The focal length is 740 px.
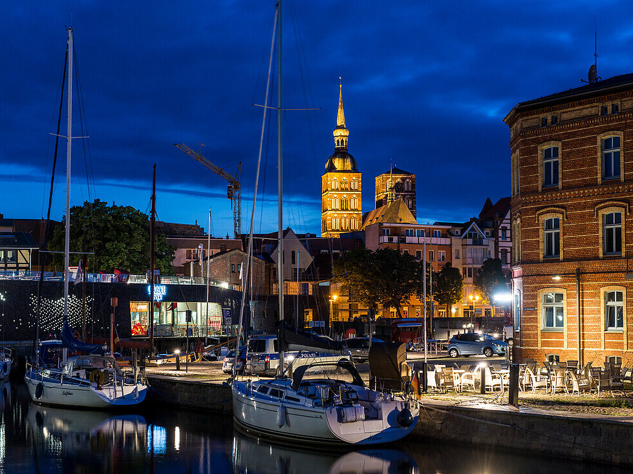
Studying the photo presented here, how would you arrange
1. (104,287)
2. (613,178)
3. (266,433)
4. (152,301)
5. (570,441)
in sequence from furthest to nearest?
(104,287) → (152,301) → (613,178) → (266,433) → (570,441)

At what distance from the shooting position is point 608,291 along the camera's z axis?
107 feet

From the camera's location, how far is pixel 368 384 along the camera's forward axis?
2904 centimetres

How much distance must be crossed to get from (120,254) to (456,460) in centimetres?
5441

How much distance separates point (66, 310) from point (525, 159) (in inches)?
962

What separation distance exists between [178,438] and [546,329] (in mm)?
17900

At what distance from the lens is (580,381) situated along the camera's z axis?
26.0m

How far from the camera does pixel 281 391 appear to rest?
946 inches

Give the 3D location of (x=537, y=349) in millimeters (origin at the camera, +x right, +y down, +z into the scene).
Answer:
(10461, 5339, 34790)

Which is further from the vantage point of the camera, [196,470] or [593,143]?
[593,143]

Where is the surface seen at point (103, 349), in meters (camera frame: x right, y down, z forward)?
(-11.24, 5.91, 38.77)

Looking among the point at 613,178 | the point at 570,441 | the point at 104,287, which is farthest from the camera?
the point at 104,287

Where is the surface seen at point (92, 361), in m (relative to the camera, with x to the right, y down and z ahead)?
(-10.40, 5.80, 34.12)

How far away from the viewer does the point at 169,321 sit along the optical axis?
2740 inches

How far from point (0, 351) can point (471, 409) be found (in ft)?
120

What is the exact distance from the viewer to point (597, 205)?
3313 centimetres

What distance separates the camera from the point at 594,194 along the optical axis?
33223 mm

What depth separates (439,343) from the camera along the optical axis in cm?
5839

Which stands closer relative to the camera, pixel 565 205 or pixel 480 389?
pixel 480 389

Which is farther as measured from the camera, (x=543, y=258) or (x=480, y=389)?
(x=543, y=258)

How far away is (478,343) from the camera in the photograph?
49445 mm

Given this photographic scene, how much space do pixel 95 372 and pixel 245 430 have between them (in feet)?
30.5

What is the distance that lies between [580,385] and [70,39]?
31.9 metres
